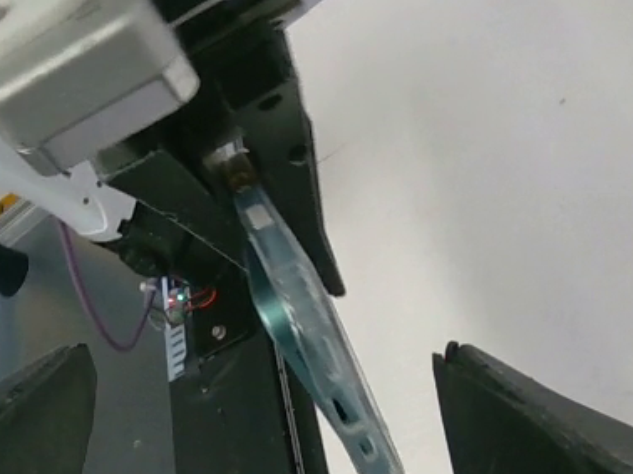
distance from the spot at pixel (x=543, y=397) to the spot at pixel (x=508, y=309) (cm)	37.8
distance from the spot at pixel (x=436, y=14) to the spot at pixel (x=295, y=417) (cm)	39.3
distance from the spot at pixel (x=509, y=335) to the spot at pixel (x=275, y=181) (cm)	29.6
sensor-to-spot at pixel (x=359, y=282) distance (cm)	55.8
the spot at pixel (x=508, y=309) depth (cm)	47.3
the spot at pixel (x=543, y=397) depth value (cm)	10.9
